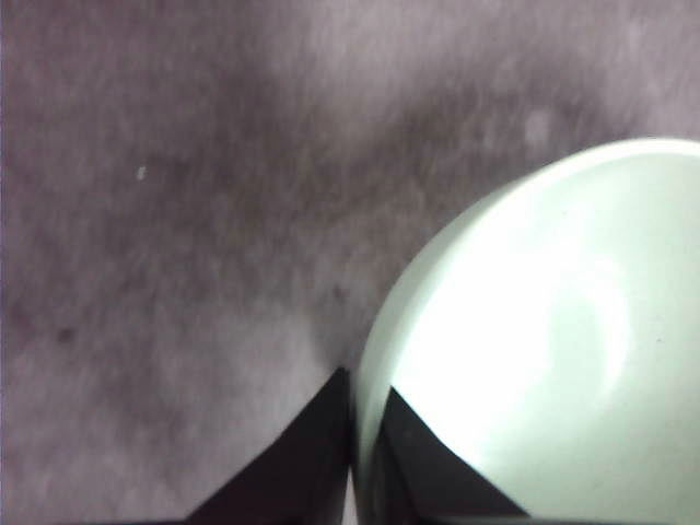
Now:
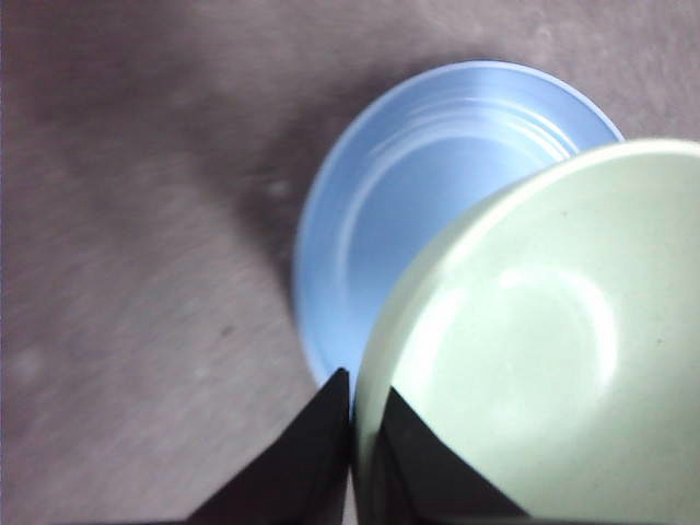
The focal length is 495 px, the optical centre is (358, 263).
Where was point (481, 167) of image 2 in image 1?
out of view
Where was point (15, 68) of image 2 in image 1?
out of view
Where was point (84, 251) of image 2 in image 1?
[629, 21]
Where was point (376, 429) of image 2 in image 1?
on the gripper
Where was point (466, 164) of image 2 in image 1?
out of view
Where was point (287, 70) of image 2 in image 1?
out of view
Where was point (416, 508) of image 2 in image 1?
on the gripper
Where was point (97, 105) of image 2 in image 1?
out of view
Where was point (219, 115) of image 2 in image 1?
out of view
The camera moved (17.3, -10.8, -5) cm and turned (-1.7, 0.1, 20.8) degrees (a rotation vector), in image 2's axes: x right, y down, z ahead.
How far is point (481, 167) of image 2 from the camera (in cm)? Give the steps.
Match in image 1: out of view, so can't triangulate
Estimated depth ≈ 26.0 cm
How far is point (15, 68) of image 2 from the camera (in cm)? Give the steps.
Match in image 1: out of view, so can't triangulate
Estimated depth ≈ 20.7 cm
